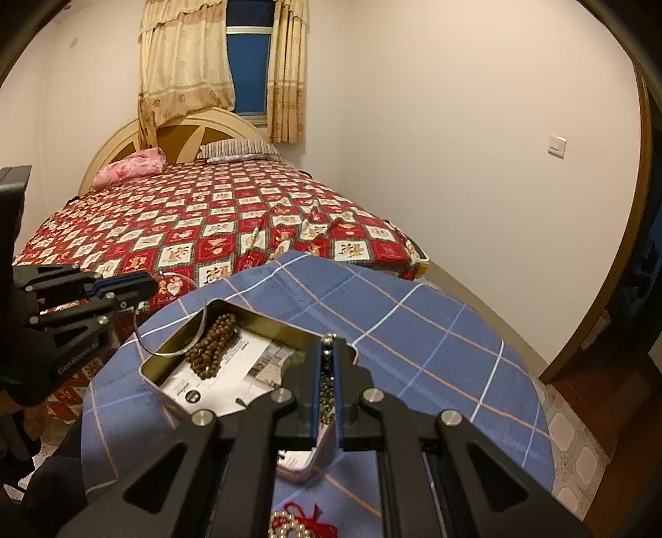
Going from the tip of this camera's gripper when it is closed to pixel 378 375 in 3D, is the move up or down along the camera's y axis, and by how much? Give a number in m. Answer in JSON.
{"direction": "down", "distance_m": 0.077}

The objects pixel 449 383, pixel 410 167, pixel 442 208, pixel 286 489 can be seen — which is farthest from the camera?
pixel 410 167

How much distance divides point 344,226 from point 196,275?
0.38 meters

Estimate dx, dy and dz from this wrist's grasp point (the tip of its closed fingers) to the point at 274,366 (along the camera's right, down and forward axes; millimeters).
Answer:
(-60, 65, 162)

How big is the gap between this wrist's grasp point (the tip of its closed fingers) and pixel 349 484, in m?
0.16

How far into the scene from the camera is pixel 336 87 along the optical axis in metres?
1.95

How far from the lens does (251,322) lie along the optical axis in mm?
317

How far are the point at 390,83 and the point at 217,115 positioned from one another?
144.5cm

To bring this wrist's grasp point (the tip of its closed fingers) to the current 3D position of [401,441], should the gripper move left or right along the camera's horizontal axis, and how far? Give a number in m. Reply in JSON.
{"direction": "right", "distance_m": 0.019}

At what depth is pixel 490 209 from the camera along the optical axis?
108.3 centimetres

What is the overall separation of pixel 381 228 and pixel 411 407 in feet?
1.79

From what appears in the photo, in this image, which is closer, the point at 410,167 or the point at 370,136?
the point at 410,167

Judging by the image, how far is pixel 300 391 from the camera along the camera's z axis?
8.0cm

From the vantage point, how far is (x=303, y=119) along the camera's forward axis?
6.624 ft

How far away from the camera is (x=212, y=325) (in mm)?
316

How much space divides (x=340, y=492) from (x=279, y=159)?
6.956 ft

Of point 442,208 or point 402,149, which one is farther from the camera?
point 402,149

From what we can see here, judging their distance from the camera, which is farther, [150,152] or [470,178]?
[150,152]

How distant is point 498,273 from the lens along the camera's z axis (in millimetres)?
1126

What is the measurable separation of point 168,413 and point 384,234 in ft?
2.05

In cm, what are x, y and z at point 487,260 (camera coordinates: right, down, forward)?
(90.3, -12.2, 117.7)

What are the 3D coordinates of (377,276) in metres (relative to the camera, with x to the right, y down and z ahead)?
(0.098, -0.011, 0.449)

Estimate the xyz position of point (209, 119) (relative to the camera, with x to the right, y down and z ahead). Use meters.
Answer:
(-0.973, -1.391, 1.676)

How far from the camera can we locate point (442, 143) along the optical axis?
1.24 m

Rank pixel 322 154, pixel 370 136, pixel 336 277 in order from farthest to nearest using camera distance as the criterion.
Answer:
pixel 322 154, pixel 370 136, pixel 336 277

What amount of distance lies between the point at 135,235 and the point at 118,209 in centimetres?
47.0

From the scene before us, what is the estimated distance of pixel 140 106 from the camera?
4.217 feet
